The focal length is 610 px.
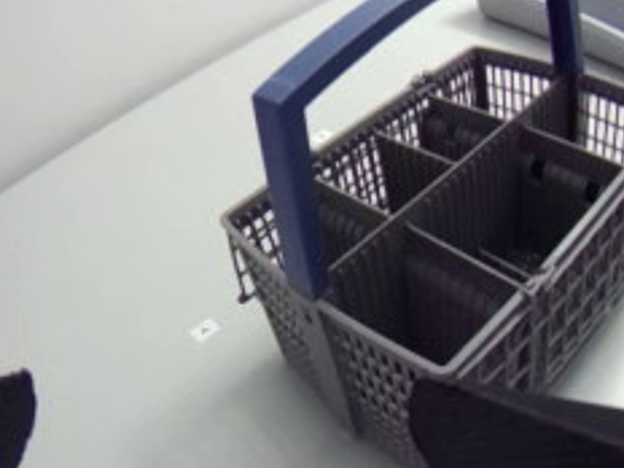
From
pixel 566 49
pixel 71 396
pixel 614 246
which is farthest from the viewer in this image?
pixel 71 396

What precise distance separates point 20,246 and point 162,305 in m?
0.20

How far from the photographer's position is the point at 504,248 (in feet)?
1.17

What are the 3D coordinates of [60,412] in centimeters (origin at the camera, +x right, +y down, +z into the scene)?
(-16.9, 12.3, 37.8)

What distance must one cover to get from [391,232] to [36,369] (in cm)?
29.1

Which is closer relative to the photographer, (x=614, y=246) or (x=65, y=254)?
(x=614, y=246)

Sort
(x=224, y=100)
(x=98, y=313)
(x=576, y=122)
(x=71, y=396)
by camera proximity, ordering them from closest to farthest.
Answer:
(x=576, y=122)
(x=71, y=396)
(x=98, y=313)
(x=224, y=100)

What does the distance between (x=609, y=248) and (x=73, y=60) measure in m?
0.60

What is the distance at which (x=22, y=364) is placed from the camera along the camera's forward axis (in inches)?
16.54

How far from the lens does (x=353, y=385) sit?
0.28 metres

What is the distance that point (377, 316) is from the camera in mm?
307

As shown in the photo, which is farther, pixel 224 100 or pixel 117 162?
pixel 224 100

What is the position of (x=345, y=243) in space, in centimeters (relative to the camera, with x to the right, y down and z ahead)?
(1.7, 0.5, 30.8)

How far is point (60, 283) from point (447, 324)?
33.7cm

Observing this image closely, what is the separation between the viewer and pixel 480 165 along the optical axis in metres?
0.31

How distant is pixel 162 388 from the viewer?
38.0 cm

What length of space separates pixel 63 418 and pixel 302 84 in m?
0.29

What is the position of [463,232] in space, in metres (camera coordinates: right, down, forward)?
(0.083, -0.001, 0.324)

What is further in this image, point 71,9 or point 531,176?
point 71,9

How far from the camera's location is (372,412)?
28.9 cm

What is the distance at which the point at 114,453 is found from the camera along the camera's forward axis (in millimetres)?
346

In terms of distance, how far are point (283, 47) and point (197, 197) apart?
11.56 inches

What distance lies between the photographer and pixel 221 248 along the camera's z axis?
47.5 cm
